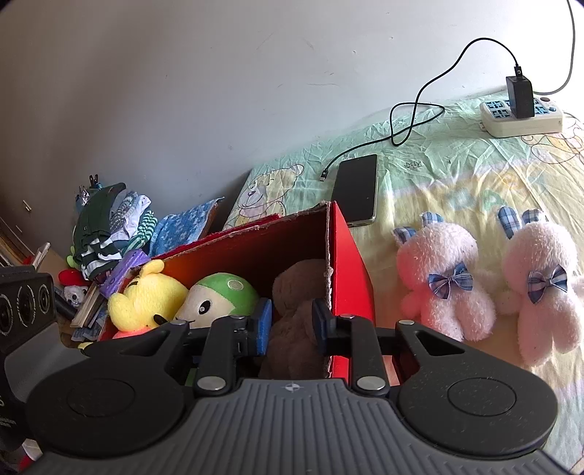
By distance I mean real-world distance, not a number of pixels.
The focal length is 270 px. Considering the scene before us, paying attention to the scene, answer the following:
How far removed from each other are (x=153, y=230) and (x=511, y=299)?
83.7 cm

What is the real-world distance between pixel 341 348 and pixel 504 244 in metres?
0.260

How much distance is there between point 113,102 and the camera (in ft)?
1.895

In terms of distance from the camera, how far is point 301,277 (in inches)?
8.23

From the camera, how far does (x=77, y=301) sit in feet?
2.474

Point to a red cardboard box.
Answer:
(350,263)

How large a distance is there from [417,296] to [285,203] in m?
0.317

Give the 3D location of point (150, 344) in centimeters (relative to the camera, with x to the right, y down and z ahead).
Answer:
(-4.6, 3.5, 7.4)

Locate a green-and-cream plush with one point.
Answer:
[219, 295]

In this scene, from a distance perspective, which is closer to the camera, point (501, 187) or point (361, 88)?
point (501, 187)

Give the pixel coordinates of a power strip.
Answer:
(527, 127)

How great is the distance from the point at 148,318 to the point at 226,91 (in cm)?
51.5

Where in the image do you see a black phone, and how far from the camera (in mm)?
[358, 187], 408 mm

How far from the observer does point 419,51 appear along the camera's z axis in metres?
0.412

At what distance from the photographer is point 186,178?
0.756 m

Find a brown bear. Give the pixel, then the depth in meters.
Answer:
(296, 292), 0.204 meters

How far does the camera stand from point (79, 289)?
0.772m

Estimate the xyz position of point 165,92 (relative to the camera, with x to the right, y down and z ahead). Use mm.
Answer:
(-322, -362, 557)

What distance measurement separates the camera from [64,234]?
1.143 m

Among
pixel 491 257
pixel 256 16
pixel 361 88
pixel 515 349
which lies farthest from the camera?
pixel 361 88

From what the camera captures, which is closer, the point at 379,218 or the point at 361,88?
the point at 379,218

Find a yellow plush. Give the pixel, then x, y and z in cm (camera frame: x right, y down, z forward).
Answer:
(145, 295), at (-16.0, 6.3, 25.9)

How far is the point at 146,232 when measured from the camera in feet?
2.309
